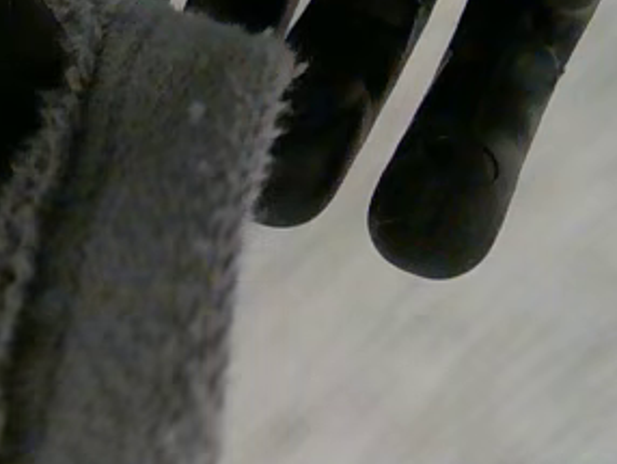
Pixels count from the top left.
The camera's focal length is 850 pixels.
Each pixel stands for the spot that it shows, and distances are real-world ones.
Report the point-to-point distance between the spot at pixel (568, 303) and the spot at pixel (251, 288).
20.2 cm
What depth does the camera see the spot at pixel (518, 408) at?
55.0 cm
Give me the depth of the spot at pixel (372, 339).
57.5 cm
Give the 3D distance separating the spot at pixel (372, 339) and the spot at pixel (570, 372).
12.1 cm
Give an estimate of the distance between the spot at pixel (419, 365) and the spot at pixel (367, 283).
6.2 cm
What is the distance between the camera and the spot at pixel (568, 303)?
54.3 cm
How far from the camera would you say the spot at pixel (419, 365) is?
56.7 cm
